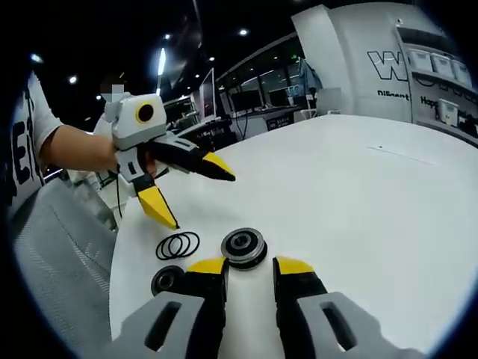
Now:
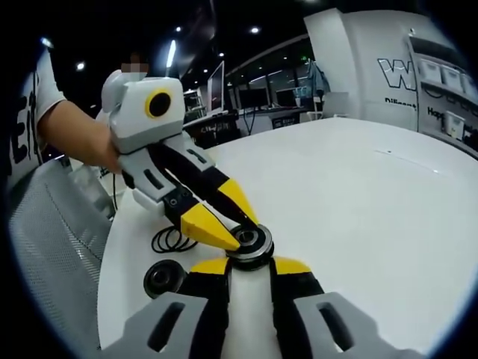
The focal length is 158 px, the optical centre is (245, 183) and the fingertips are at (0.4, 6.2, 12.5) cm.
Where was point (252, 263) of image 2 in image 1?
[247, 264]
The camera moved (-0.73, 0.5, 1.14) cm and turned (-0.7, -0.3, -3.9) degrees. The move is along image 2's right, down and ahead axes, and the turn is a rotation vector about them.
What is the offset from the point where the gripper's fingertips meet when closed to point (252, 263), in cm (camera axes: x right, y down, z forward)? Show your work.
In image 1: (247, 264)
Lens distortion: small
With the camera's turn undone = (247, 264) rotated by (0.7, 0.3, 3.9) degrees = (242, 262)
Shift in x = 242 − 252 = -10 px
Pixels from centre = 242 − 245 = -3 px
Depth = (focal length × move right − pixels from centre × move ahead) / shift = (158 × (-0.73) − (-3) × 1.14) / (-10) = (-115.34 − (-3.42)) / (-10) = -111.92 / (-10) = 11.2 cm
Right of the camera ≈ 0.5 cm
Down from the camera ≈ 6.2 cm
Offset = (right, down, depth) − fingertips = (0.5, 6.2, 11.2) − (0.4, 6.2, 12.5) = (0.1, 0.0, -1.3) cm
Would the fingertips close on that exact spot? yes
